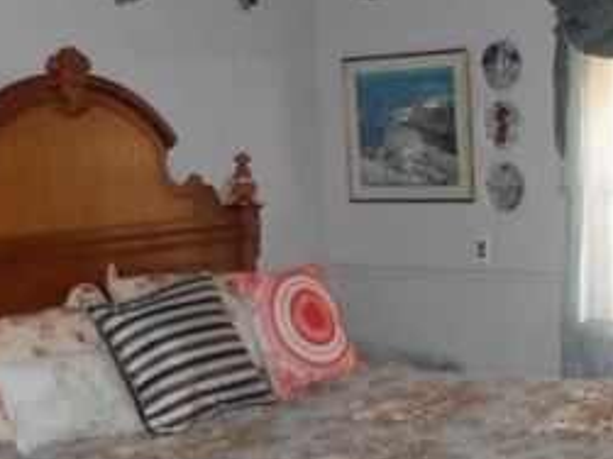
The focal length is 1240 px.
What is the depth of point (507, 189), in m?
4.758
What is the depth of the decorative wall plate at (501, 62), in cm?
471.1
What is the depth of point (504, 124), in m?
4.734
